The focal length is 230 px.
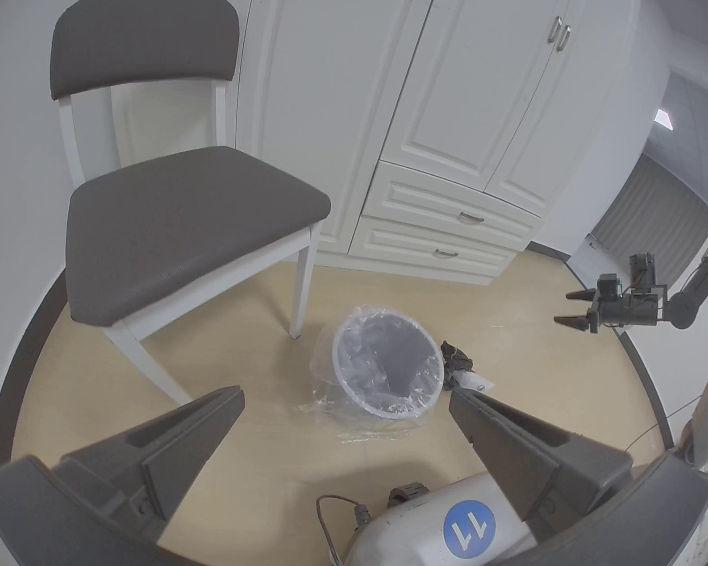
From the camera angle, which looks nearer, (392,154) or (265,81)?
(265,81)

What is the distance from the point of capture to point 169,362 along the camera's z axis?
1.601 feet

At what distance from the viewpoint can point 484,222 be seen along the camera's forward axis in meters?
0.806

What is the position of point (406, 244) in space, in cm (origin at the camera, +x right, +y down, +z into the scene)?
(20.0, -14.5, 86.3)

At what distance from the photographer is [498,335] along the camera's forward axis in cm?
91.0

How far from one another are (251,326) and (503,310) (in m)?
1.124

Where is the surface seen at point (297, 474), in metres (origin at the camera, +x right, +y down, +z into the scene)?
(-0.123, 0.431, 0.418)

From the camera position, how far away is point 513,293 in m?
1.190

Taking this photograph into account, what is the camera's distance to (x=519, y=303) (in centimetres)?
114.0

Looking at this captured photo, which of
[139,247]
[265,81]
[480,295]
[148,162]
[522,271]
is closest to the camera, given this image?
[139,247]

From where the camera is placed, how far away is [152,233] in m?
0.213

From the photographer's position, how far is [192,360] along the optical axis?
51.6 centimetres

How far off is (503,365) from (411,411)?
0.669m

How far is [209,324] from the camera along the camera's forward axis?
60.1 centimetres

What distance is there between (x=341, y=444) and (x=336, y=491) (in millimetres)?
112

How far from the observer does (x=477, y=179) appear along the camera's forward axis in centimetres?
68.1

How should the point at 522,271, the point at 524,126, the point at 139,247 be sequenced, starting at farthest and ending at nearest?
the point at 522,271 > the point at 524,126 > the point at 139,247

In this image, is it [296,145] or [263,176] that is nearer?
[263,176]

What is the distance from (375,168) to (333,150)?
131 mm

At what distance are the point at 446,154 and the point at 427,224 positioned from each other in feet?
0.820

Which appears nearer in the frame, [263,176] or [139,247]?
[139,247]

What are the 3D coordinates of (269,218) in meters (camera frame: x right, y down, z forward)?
(-0.113, -0.087, 0.293)

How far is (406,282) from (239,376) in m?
0.727
